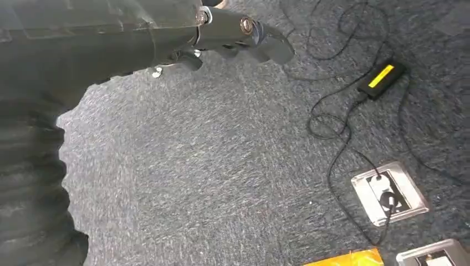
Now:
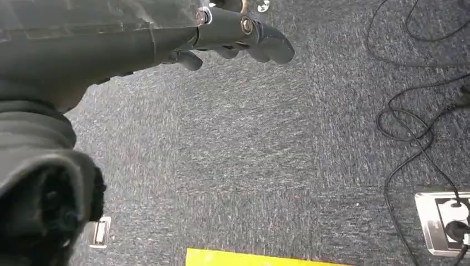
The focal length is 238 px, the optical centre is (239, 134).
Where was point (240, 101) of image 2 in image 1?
[190, 139]
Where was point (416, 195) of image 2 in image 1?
[352, 180]
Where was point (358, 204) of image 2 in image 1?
[311, 202]
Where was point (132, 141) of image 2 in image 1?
[86, 206]
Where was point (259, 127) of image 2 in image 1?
[212, 158]
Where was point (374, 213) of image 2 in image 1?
[325, 206]
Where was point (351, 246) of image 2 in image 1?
[315, 242]
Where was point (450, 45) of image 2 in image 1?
[342, 60]
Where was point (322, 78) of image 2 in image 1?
[256, 103]
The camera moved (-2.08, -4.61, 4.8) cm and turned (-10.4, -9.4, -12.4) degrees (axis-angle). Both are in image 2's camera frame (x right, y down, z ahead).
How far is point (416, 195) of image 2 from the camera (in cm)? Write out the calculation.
Match in image 1: (352, 180)
Lens distortion: small
Corrected for the turn = (352, 180) rotated by (10.4, 9.4, 12.4) degrees = (391, 168)
Shift in y = 168 - 195 = -27 px
Pixels from centre = 168 - 134 = 34 px
Depth = (focal length * move down - pixels from centre * move ahead) / shift = (238 * (-4.61) - 34 * 4.8) / (-27) = (-1097.18 - 163.2) / (-27) = -1260.38 / (-27) = 46.7 cm
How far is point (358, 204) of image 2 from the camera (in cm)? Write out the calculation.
Match in image 1: (311, 202)
Lens distortion: small
Corrected for the turn = (311, 202) rotated by (10.4, 9.4, 12.4) degrees = (340, 178)
Shift in y = 178 - 204 = -26 px
Pixels from centre = 178 - 134 = 44 px
Depth = (focal length * move down - pixels from centre * move ahead) / shift = (238 * (-4.61) - 44 * 4.8) / (-26) = (-1097.18 - 211.2) / (-26) = -1308.38 / (-26) = 50.3 cm
